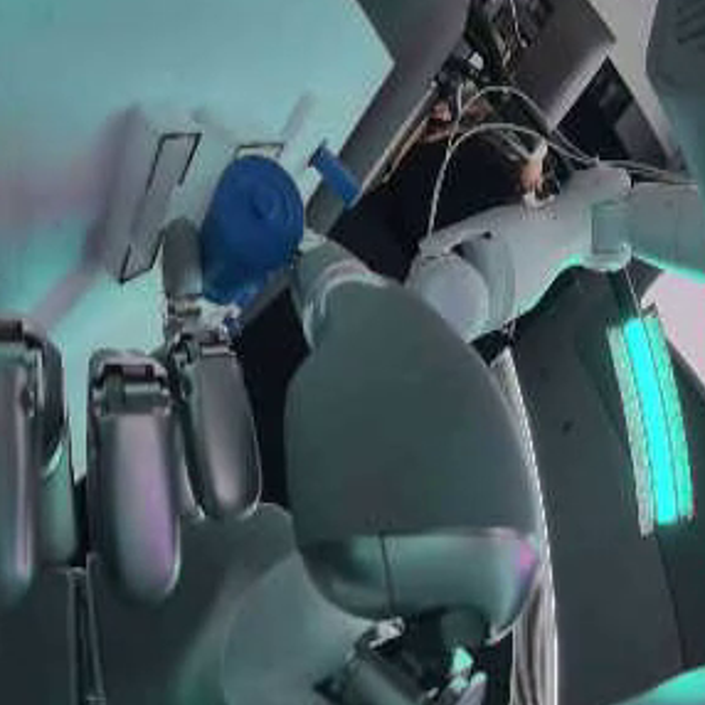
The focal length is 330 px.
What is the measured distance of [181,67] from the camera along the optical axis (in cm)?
7.7

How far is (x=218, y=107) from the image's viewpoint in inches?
4.20

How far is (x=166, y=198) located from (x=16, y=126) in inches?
2.16

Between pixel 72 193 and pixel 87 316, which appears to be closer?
pixel 72 193

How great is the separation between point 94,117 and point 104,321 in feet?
0.311

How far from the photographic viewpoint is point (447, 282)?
0.351m

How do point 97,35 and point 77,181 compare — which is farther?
point 77,181

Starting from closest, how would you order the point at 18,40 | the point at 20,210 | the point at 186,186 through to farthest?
the point at 18,40, the point at 20,210, the point at 186,186

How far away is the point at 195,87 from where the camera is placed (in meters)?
0.089

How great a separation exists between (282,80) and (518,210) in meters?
0.372

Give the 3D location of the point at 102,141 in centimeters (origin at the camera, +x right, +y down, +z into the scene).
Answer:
(-6.8, -4.9, 6.8)

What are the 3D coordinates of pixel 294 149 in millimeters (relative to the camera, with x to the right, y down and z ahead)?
(-33, -104, 194)

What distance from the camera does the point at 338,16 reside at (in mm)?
136

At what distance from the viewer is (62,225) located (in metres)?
0.071

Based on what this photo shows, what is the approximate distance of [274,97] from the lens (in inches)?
5.46

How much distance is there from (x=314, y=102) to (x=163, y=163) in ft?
0.431

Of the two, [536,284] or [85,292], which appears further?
[536,284]

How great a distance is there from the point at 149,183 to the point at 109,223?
2.5 cm

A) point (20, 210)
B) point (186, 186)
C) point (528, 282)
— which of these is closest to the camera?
point (20, 210)

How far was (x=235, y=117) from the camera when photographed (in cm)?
12.2

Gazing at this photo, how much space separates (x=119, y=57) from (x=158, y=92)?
20mm

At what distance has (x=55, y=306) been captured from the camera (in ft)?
0.290

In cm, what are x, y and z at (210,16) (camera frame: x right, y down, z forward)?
(-3.7, -8.2, 7.3)
